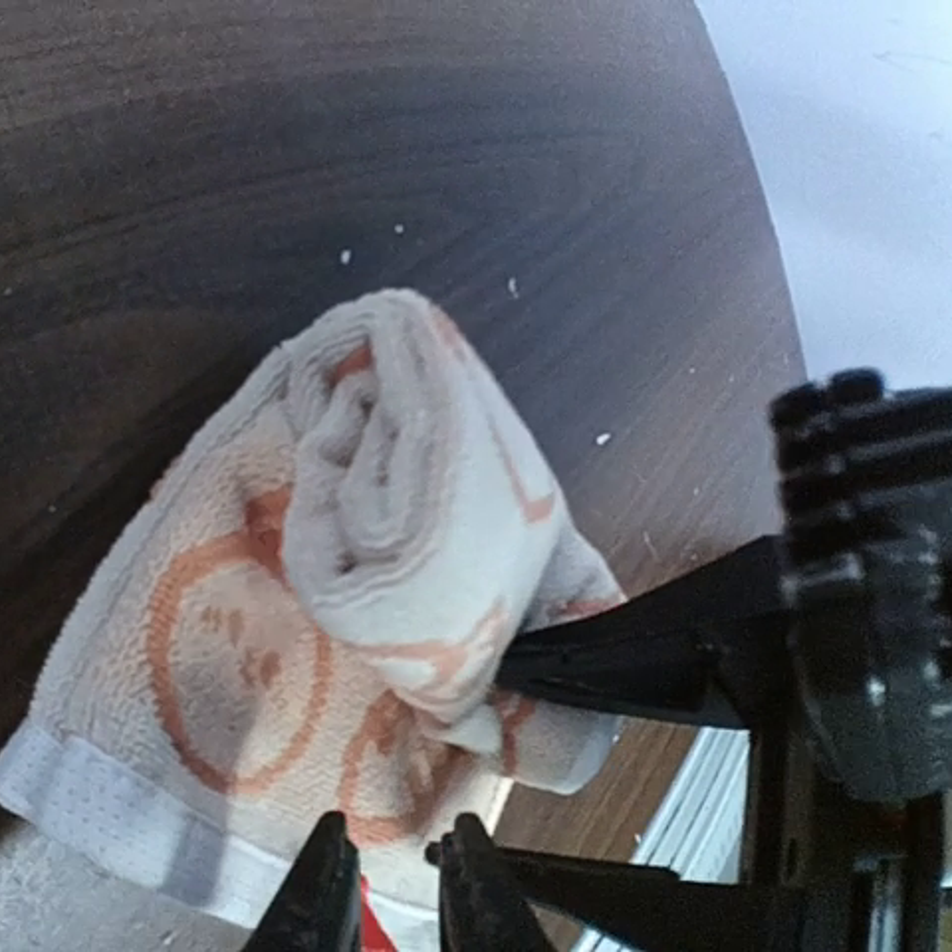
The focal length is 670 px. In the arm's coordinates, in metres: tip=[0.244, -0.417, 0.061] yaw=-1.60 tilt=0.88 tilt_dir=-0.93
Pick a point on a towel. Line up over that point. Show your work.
Towel: at (278, 653)
Going straight down, the gripper lands at: (283, 786)
Offset right in the picture ≈ 0.001 m
Offset up in the picture ≈ 0.026 m
Picture right, in the arm's axes = (cos(yaw), sin(yaw)) = (cos(-1.60), sin(-1.60)) = (-0.029, -1.000)
Picture up, in the arm's axes = (-sin(yaw), cos(yaw)) = (1.000, -0.029)
Move = offset right × picture right + offset up × picture up = 0.001 × (-0.029, -1.000) + 0.026 × (1.000, -0.029) = (0.026, -0.002) m
Goal = tip + move = (0.244, -0.417) + (0.026, -0.002) = (0.270, -0.419) m
Length of the move = √(0.026² + (-0.002)²) = 0.026 m
Lined up already (within 0.02 m)? 0.026 ≥ 0.02, so no
